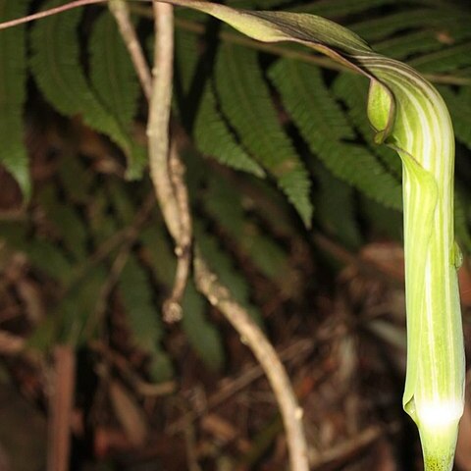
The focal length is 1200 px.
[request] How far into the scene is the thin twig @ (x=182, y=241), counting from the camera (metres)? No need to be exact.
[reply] I'd say 0.43 m.
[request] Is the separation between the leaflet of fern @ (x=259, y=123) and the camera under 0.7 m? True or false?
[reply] True.
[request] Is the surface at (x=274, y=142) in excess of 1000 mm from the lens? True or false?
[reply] False.
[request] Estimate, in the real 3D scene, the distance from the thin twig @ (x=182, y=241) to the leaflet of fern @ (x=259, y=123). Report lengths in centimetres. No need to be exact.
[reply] Somewhere around 7 cm.
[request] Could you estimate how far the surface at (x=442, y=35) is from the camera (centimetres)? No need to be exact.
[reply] Roughly 48 cm.
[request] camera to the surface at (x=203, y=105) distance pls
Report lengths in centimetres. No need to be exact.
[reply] Roughly 47 cm.
